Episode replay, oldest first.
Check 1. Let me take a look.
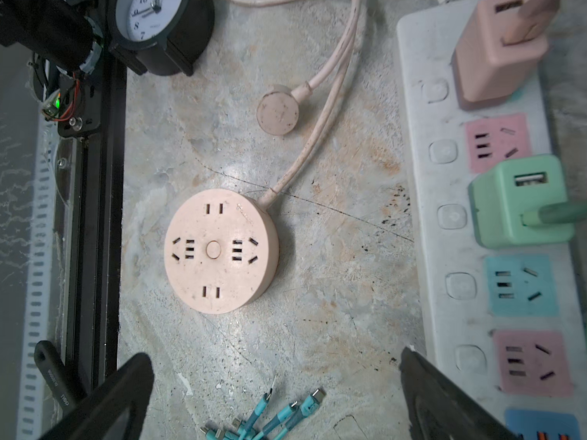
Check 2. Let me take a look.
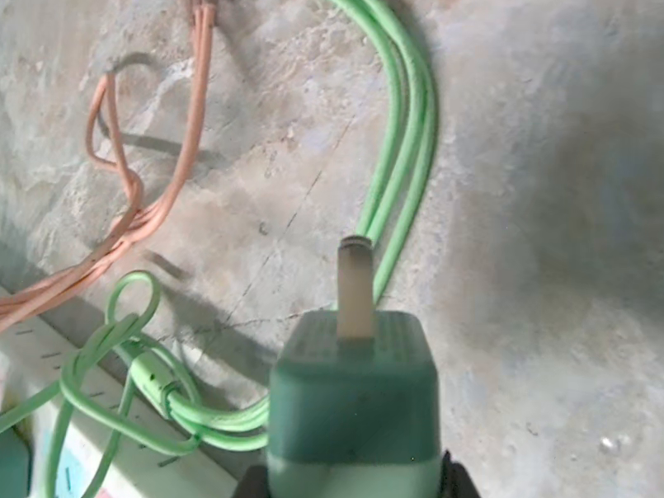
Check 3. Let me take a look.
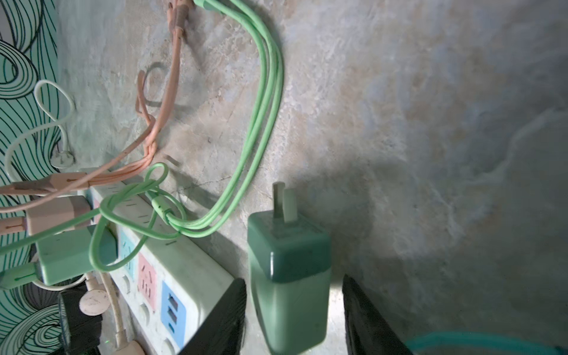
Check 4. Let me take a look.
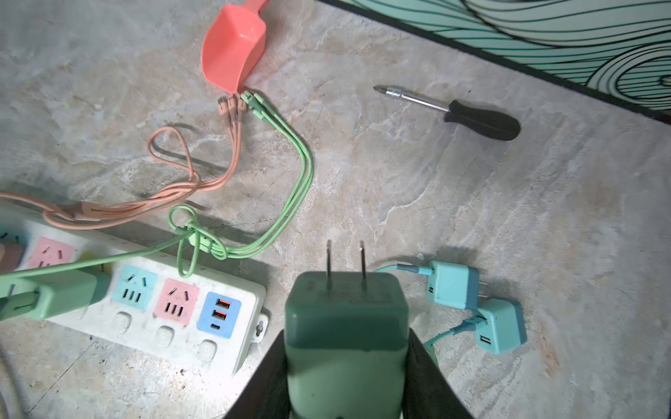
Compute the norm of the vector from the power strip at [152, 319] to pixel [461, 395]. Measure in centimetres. 32
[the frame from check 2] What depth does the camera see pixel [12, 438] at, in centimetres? 25
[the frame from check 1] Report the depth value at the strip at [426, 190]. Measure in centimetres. 19
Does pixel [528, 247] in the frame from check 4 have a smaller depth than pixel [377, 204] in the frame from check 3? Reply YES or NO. NO
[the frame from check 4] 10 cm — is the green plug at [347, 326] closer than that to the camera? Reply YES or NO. YES
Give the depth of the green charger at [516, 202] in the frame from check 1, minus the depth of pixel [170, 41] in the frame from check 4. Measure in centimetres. -15
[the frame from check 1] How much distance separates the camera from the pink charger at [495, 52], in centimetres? 14
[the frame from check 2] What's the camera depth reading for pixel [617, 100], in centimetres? 12
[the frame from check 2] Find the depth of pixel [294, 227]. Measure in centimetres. 19
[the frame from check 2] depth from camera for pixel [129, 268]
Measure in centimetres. 26
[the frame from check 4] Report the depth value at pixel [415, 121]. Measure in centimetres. 29
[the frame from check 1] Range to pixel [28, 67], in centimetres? 34
